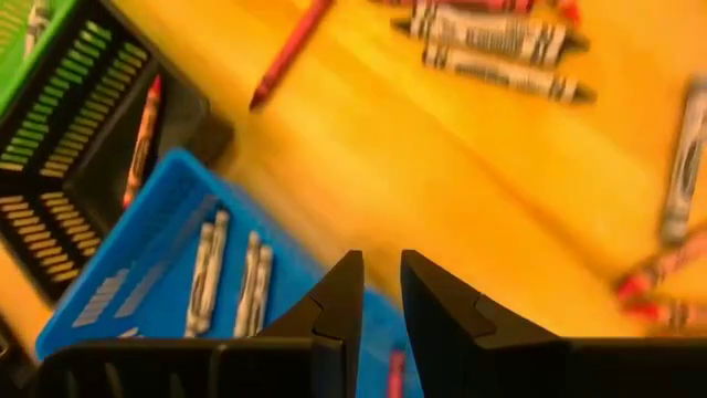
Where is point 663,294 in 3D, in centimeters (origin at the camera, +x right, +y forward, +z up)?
(14.8, 16.9, -4.4)

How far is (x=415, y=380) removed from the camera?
20.0 centimetres

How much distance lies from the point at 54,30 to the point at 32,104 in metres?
0.049

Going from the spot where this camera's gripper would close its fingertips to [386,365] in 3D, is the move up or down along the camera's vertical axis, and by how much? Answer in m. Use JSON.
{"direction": "down", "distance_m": 0.075}

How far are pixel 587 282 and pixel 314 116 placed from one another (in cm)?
17.3

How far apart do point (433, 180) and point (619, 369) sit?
166 millimetres

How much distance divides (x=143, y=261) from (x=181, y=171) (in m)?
0.070

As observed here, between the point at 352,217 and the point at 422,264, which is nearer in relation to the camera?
the point at 422,264

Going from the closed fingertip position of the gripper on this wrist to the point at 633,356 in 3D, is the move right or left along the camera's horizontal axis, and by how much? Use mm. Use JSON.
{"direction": "right", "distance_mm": 18}

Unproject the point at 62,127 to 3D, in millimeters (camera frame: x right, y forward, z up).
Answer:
(-193, 238, 50)

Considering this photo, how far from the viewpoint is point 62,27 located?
202 mm

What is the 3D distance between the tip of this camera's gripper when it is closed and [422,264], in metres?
0.018

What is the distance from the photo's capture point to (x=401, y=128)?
0.204 meters

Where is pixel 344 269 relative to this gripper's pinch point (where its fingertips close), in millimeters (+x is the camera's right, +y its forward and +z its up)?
(-12, -19, 2)

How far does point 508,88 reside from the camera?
18.9 centimetres

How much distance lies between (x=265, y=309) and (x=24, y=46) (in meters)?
0.278

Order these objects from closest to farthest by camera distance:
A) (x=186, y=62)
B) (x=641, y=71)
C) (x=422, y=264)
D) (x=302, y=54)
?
(x=422, y=264) < (x=641, y=71) < (x=302, y=54) < (x=186, y=62)

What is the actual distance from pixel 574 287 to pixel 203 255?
213 millimetres

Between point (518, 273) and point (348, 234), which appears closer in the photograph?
point (518, 273)

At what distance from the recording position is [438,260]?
198mm

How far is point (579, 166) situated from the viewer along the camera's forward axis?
0.180m

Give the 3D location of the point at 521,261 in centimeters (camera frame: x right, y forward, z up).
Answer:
(8.9, 18.6, -3.1)

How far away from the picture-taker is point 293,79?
0.223m

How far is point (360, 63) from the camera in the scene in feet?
0.692

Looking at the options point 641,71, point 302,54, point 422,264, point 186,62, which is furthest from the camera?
point 186,62

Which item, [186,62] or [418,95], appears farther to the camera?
[186,62]

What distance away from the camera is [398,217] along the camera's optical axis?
20.4 centimetres
